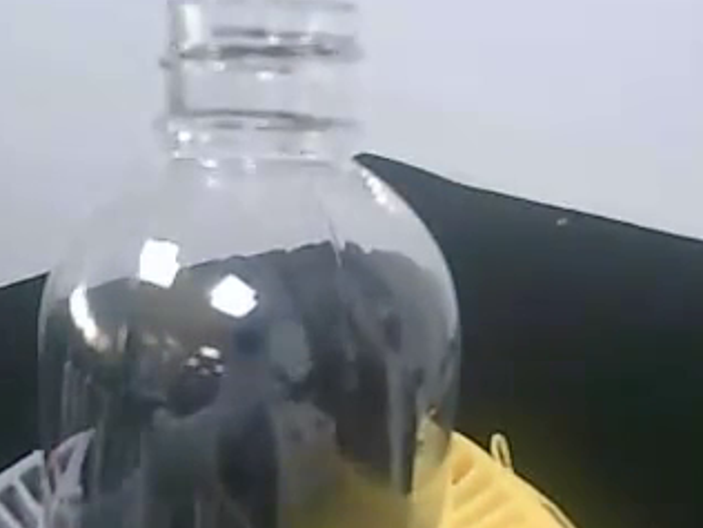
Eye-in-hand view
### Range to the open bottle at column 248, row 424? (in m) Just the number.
0.09

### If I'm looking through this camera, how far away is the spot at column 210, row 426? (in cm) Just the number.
9

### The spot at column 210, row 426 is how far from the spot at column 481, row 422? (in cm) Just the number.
37

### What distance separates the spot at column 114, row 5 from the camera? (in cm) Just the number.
93

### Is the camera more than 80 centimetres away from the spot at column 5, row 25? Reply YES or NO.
YES.

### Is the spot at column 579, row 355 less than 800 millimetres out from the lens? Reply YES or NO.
YES.

